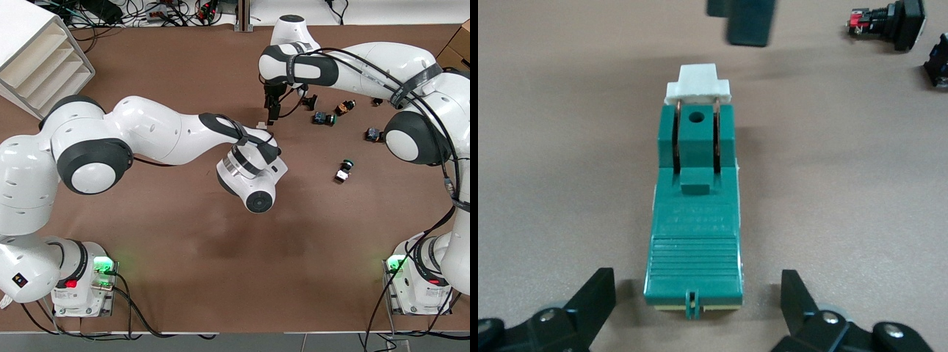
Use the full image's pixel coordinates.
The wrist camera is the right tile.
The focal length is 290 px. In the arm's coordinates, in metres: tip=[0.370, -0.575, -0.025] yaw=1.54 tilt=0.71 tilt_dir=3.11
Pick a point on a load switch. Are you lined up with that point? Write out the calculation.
Load switch: at (693, 220)
Going straight down, the gripper lands at: (697, 286)
Offset right in the picture ≈ 0.000 m
Offset up in the picture ≈ 0.020 m
Picture right, in the arm's axes = (cos(yaw), sin(yaw)) = (cos(1.54), sin(1.54)) = (0.031, 1.000)
Picture up, in the arm's axes = (-sin(yaw), cos(yaw)) = (-1.000, 0.031)
Move = offset right * picture right + offset up * picture up = 0.000 * (0.031, 1.000) + 0.020 * (-1.000, 0.031) = (-0.020, 0.001) m
Goal = tip + move = (0.370, -0.575) + (-0.020, 0.001) = (0.350, -0.574) m
Distance to move = sqrt((-0.020)^2 + 0.001^2) = 0.02002 m
Lined up (within 0.02 m)? 0.02002 >= 0.02, so no
